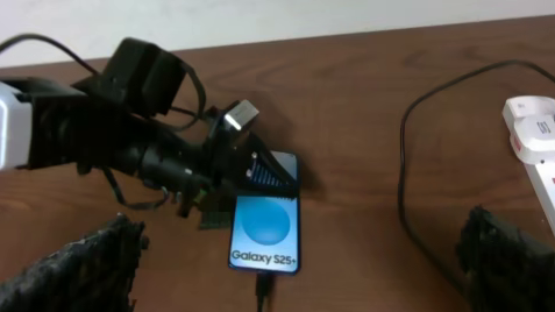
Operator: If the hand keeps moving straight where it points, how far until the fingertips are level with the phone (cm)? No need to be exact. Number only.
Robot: 25
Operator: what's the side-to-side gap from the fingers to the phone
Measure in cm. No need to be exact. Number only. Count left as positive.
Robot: 3
